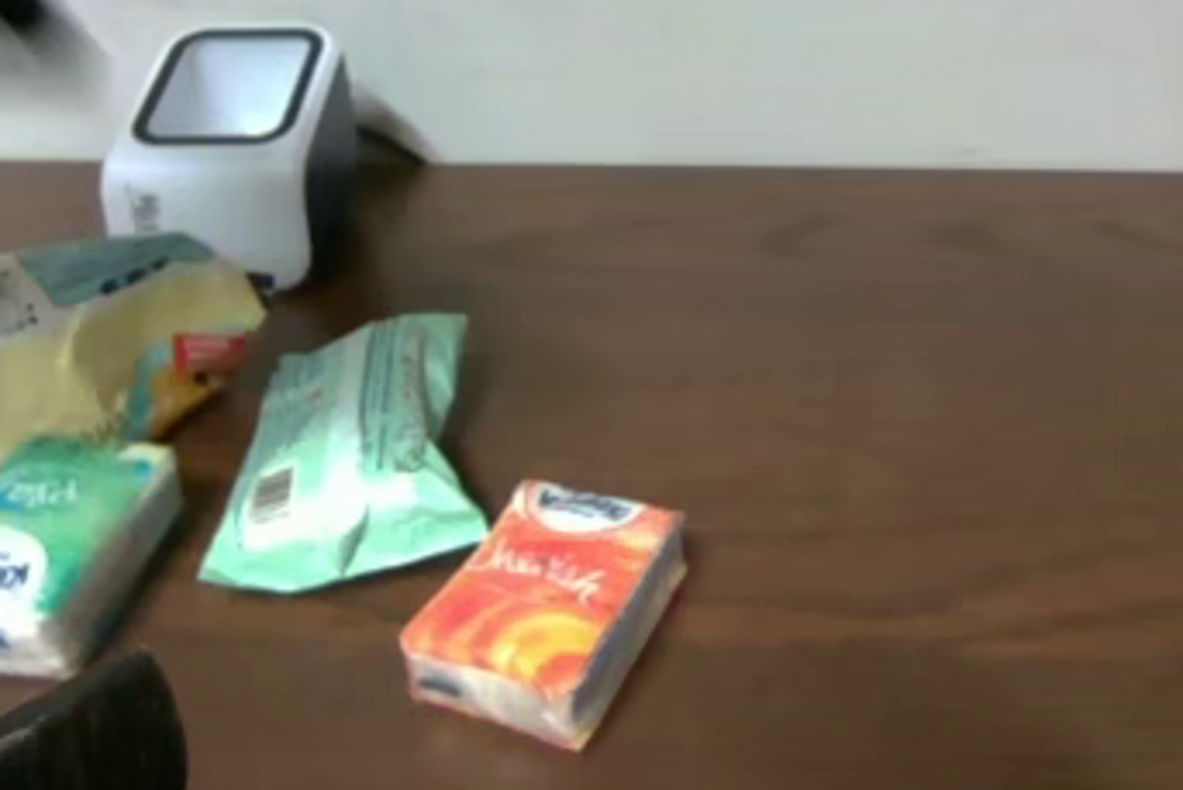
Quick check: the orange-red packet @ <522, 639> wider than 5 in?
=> No
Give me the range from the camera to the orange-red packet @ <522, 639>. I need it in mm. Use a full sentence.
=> From the lens, the orange-red packet @ <522, 639> is about 284 mm away.
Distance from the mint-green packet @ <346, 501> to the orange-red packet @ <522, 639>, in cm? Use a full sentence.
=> The mint-green packet @ <346, 501> lies at a distance from the orange-red packet @ <522, 639> of about 8.0 cm.
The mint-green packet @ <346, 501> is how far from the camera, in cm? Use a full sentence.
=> The distance between the lens and the mint-green packet @ <346, 501> is 32.8 cm.
